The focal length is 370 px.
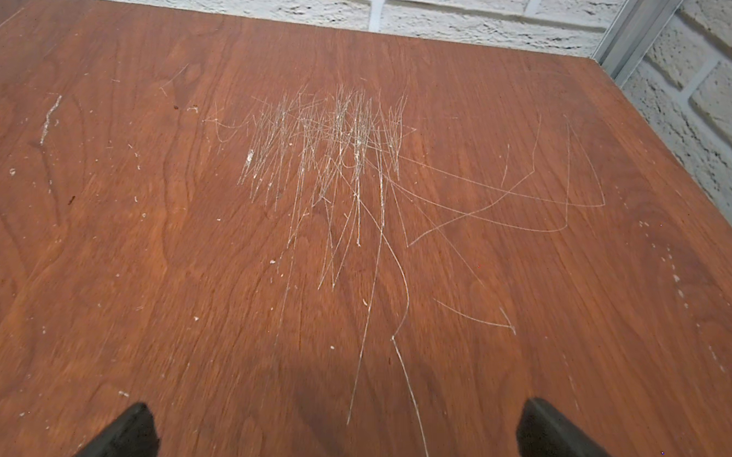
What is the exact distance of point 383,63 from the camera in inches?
13.85

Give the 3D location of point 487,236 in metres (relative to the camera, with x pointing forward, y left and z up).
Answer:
(0.243, -0.076, -0.004)

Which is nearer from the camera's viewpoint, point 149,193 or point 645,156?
point 149,193

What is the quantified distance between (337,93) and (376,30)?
161 mm

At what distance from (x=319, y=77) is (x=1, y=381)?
28.0cm

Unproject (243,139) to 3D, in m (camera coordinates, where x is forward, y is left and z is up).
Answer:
(0.260, 0.090, 0.061)

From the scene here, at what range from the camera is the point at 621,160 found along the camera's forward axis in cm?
31.5

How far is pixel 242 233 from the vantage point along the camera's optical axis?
0.697 ft

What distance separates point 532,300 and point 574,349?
0.095 feet

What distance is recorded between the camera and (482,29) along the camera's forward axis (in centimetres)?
43.1

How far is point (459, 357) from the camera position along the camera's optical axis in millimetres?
192

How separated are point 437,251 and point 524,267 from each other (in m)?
0.053

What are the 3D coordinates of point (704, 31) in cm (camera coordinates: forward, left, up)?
(36.5, -31.5, 17.3)

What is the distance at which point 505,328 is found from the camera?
0.206 metres

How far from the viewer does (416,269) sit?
8.60 inches

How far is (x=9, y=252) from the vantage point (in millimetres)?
180

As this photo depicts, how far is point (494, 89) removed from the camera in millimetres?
353

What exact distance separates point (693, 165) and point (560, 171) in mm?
177

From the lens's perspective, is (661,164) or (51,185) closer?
(51,185)

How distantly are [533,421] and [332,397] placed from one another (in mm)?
98

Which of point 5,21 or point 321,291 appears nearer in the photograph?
point 321,291

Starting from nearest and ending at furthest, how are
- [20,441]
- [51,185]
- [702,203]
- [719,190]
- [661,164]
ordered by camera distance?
[20,441], [51,185], [702,203], [661,164], [719,190]

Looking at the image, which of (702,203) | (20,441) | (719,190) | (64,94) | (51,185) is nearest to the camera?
(20,441)
